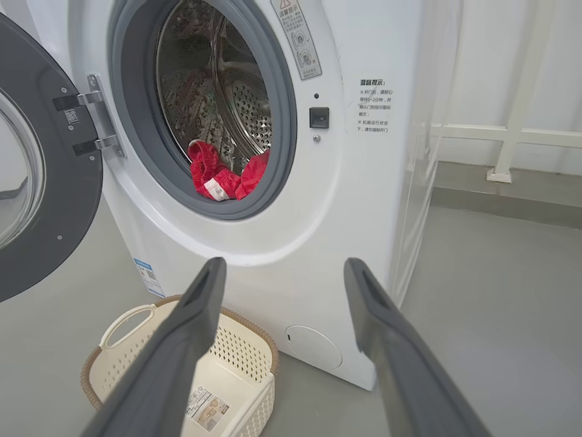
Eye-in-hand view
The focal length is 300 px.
Question: Estimate the camera's range to point x=330, y=203.
Answer: around 0.362m

Question: Give me the depth of point x=53, y=56.
Answer: around 0.477m

Question: If you measured from the camera, would point x=465, y=157 or point x=536, y=321 be closer?
Answer: point x=536, y=321

Question: Could you check which is nearer to the camera, point x=86, y=391 or point x=191, y=419?
Answer: point x=86, y=391

